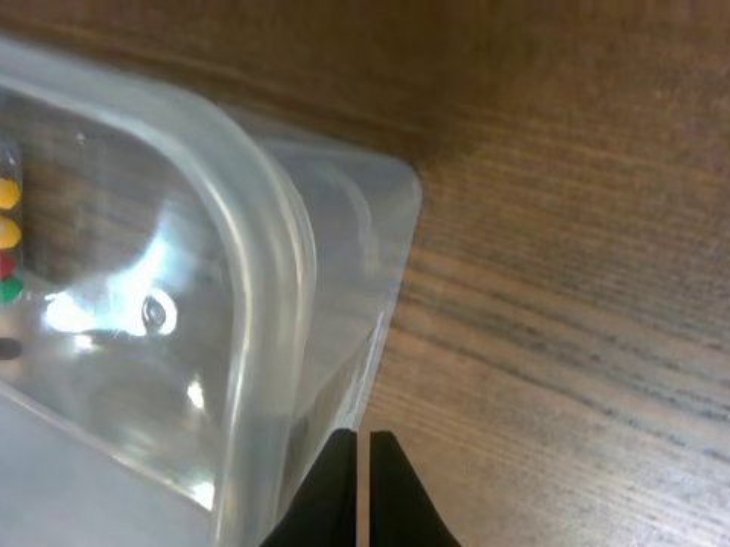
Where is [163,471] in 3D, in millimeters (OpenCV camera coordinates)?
(-88, 87, 213)

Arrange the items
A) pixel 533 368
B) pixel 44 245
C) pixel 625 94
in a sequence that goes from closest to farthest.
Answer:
1. pixel 625 94
2. pixel 533 368
3. pixel 44 245

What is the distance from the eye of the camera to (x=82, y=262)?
0.195m

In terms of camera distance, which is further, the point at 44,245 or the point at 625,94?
the point at 44,245

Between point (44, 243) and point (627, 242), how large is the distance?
21.2 centimetres

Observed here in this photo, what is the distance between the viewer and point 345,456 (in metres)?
0.080

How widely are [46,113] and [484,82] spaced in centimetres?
15.9

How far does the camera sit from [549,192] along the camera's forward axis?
130 mm

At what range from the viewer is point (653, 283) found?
0.417 feet

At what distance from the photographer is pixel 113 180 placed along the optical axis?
0.178m

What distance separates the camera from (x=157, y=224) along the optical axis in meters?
0.177

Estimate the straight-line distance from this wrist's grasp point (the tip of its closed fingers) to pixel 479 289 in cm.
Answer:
6.7

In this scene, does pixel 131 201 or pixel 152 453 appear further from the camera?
pixel 152 453

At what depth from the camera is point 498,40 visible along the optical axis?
126 millimetres

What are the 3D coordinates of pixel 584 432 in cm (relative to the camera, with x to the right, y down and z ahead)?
(6.4, 4.6, 14.3)

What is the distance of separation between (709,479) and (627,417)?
0.026m

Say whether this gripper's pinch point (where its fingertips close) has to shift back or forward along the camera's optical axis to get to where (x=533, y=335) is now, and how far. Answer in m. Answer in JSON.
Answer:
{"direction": "forward", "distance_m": 0.047}

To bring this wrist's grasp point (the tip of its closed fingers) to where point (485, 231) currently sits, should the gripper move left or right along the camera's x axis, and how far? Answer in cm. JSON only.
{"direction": "right", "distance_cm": 3.5}

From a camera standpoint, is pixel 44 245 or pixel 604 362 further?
pixel 44 245

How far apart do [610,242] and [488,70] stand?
5.5 centimetres

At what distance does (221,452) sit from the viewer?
19.6 centimetres

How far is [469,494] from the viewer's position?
0.162m

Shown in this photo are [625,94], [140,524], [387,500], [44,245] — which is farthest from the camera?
[140,524]

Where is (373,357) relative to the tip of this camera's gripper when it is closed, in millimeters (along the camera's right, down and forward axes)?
(4, -7, 66)

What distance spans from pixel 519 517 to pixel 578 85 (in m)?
0.129

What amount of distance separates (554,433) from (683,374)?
1.51 inches

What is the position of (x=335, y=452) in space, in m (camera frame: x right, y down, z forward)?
(-0.005, 0.029, 0.080)
